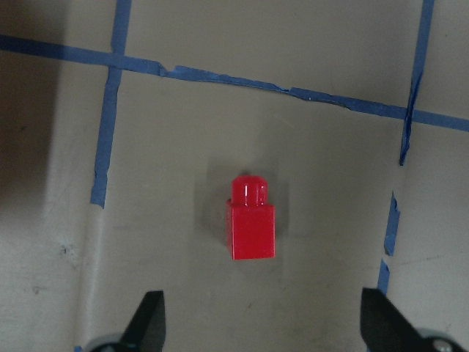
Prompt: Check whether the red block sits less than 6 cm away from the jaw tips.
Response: No

